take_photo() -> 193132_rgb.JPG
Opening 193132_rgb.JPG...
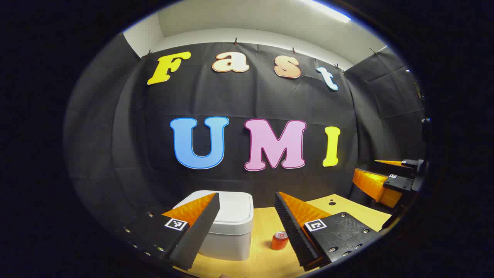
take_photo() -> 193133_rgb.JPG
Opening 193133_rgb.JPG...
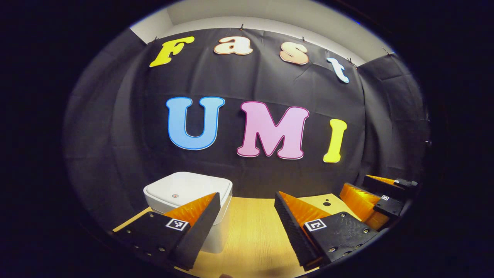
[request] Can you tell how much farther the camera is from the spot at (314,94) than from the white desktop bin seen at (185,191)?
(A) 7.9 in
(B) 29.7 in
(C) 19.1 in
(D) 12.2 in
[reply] (D) 12.2 in
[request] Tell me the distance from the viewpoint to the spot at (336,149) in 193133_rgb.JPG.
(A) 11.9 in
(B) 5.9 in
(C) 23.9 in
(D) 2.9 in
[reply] (C) 23.9 in
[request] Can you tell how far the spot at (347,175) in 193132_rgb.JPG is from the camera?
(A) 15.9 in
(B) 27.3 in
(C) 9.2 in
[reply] (B) 27.3 in
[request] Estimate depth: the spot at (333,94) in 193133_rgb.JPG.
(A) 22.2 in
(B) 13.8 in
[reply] (A) 22.2 in
